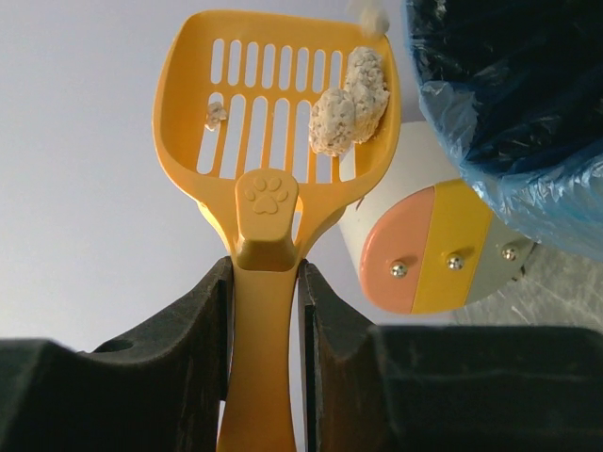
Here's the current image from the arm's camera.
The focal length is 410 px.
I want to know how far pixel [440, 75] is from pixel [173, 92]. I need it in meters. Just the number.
0.177

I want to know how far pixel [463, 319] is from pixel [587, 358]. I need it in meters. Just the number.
0.853

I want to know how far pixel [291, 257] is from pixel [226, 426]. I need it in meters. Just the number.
0.052

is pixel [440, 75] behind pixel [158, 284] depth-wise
No.

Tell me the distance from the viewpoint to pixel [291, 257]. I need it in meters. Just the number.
0.131

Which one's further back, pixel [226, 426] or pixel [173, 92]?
pixel [173, 92]

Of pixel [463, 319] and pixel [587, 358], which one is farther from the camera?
pixel [463, 319]

